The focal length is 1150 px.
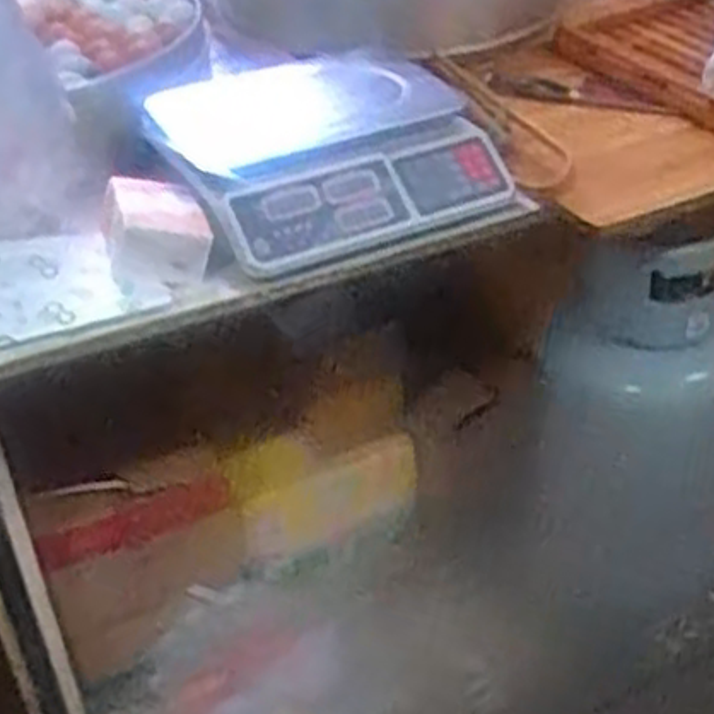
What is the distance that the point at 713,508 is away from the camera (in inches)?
66.97

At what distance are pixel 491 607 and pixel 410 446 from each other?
11.25 inches

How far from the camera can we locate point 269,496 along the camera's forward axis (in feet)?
5.638

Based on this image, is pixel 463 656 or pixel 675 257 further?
pixel 463 656

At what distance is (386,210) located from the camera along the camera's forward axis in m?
1.289

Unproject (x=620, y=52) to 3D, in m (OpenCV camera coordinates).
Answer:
(0.359, -0.415, 1.560)

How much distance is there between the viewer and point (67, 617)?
172.8 cm

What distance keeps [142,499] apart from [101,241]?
492 mm

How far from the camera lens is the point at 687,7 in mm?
1608

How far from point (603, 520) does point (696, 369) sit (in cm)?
33.3

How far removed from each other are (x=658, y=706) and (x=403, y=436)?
571 millimetres

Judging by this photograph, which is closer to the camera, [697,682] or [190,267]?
[190,267]

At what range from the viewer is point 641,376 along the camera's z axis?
5.217 ft

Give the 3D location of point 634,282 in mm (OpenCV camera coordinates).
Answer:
(377, -101, 1548)

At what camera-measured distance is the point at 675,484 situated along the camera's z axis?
170.0 cm

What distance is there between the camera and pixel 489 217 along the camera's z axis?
1.308 m

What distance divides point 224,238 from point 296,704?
0.797 m

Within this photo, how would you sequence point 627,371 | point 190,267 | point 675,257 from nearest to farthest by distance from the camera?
1. point 190,267
2. point 675,257
3. point 627,371

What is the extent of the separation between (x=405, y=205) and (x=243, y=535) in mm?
651

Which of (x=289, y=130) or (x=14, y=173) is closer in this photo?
(x=14, y=173)

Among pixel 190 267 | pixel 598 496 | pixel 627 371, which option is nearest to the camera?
pixel 190 267

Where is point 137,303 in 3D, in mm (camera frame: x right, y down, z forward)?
(-224, -55, 1195)

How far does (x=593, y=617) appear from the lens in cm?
179.1
